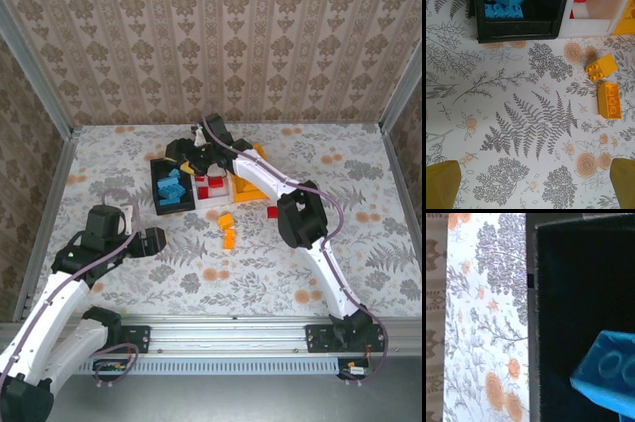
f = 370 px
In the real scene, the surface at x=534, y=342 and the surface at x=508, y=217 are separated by 19 cm, point to point.
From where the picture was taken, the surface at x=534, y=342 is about 18 cm away.
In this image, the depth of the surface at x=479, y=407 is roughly 44 cm.
